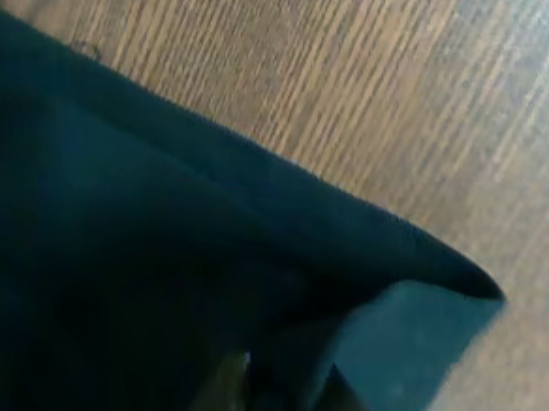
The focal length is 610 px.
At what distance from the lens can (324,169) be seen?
170 mm

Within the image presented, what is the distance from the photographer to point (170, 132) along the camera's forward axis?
0.169 m

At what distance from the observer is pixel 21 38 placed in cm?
16.5

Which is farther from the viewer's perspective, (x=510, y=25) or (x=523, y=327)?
(x=523, y=327)

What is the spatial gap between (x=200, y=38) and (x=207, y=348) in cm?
8.7

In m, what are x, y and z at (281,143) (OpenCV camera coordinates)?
(0.002, -0.017, 0.169)

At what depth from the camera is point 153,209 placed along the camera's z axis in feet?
0.567

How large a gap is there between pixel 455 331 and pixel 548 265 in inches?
1.23

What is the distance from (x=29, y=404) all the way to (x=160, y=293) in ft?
0.205

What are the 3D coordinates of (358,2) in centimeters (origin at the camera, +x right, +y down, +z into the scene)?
(2.2, -5.3, 15.5)

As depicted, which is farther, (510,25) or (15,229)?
(15,229)

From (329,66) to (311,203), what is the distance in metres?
0.038

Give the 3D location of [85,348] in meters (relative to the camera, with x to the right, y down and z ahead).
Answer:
(-0.058, 0.043, 0.190)

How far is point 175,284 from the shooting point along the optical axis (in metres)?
0.179

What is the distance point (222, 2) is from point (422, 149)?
0.218 feet

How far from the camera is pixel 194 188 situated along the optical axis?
17.0cm

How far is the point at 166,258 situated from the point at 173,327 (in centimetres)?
2.1

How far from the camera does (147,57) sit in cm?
16.7

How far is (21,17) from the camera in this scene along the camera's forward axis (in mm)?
169

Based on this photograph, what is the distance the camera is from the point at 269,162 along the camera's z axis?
6.68 inches
